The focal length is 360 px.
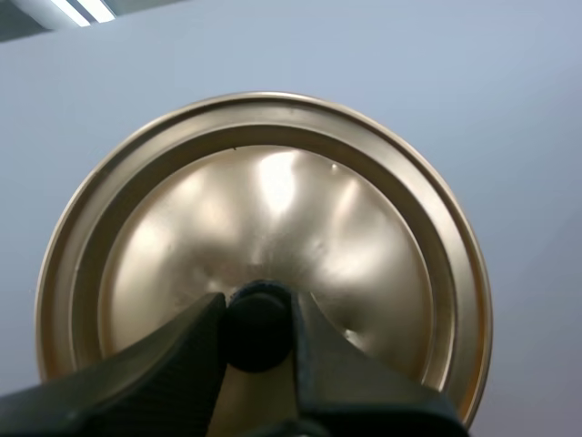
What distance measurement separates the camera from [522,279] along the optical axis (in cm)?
47.8

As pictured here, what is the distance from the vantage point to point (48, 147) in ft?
1.36

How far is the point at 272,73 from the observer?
0.42 meters

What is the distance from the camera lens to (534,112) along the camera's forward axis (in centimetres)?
45.4

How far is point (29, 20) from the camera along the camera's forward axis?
9.467 ft

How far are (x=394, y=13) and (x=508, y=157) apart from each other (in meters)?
0.23

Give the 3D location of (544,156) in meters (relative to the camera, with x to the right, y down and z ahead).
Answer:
(0.325, -0.081, 0.461)

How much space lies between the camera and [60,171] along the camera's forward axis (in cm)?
41.7

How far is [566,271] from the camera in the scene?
0.48 m

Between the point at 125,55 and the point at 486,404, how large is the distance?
0.66 metres

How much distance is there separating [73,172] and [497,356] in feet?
1.99

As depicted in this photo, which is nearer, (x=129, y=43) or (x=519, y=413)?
(x=129, y=43)

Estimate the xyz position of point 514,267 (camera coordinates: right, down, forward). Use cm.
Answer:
(29.3, 6.7, 47.5)

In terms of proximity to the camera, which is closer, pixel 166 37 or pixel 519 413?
pixel 166 37

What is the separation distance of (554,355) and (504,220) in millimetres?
216

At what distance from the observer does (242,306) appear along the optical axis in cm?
12.0

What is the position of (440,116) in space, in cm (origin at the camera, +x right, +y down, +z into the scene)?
(18.0, -12.7, 44.4)

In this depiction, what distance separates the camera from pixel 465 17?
438mm

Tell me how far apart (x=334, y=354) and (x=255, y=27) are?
0.43 metres

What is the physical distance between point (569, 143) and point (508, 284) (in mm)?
203

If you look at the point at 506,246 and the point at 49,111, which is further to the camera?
the point at 506,246
